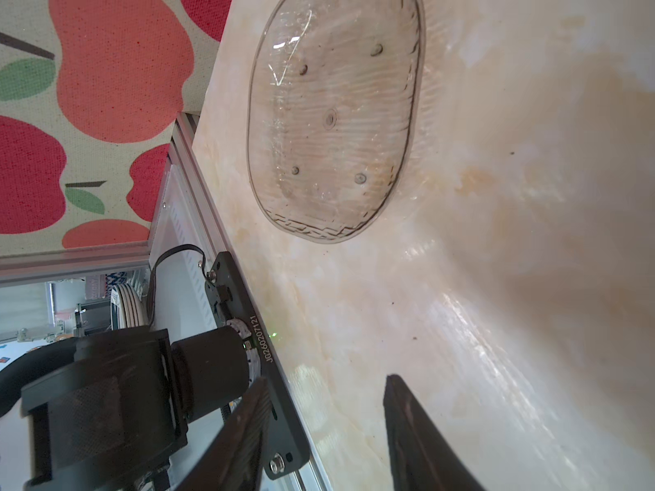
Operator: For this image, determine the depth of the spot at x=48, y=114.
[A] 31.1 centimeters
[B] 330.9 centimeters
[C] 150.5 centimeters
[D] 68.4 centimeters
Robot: [A] 31.1 centimeters
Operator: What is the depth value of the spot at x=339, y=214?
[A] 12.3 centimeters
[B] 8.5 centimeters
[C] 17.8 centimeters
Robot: [C] 17.8 centimeters
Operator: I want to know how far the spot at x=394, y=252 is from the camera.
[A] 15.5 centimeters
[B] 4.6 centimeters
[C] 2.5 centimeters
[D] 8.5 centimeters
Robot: [A] 15.5 centimeters
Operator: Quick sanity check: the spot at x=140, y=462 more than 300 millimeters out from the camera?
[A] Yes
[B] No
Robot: [B] No
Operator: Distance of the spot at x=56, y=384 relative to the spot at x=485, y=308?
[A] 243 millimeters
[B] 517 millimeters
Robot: [A] 243 millimeters
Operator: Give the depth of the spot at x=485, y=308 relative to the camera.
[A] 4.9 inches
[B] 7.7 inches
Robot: [A] 4.9 inches
